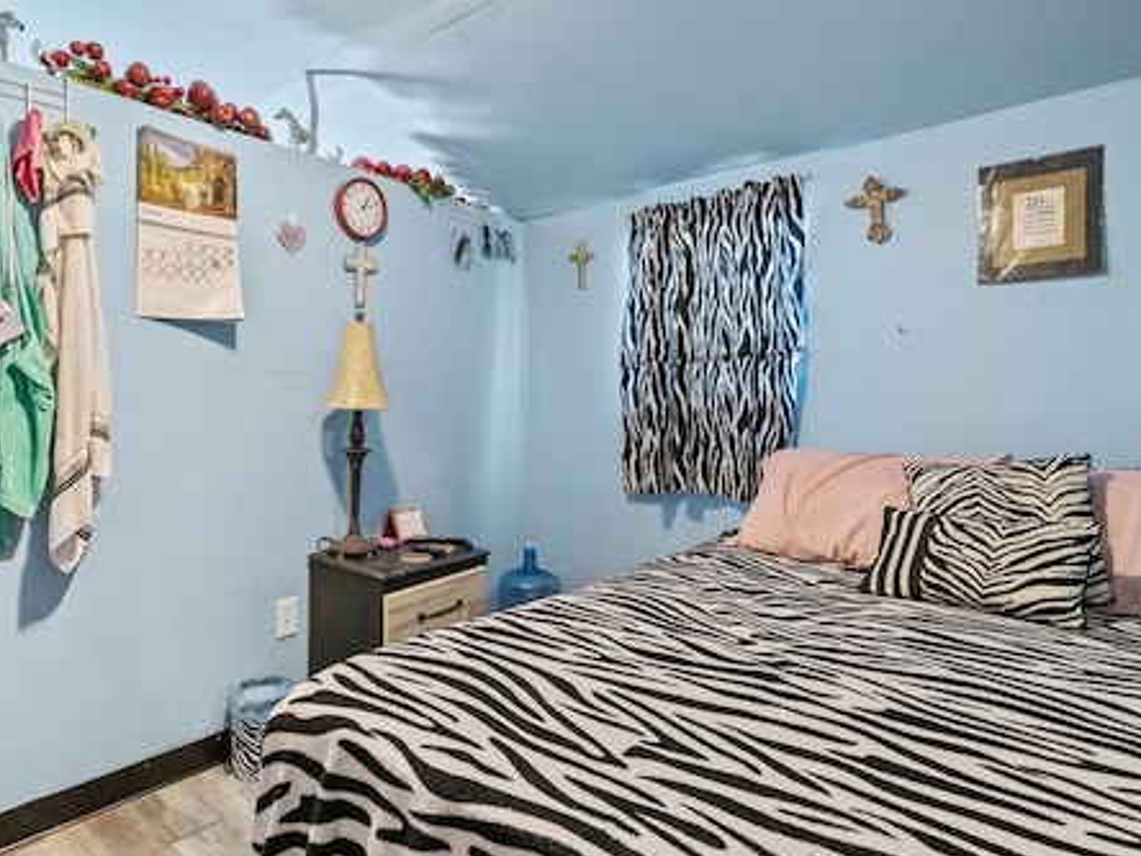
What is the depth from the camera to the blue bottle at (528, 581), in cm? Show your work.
Opposite edges: (498, 608), (550, 570)
Physical size across the view ≈ 29.9 cm
Size in the image = √((550 − 498)² + (608 − 570)²) = 64 px
Focal length ≈ 680 px
Distance = focal length × physical size ÷ size in the image = 680 × 29.9 ÷ 64 = 317.7 cm
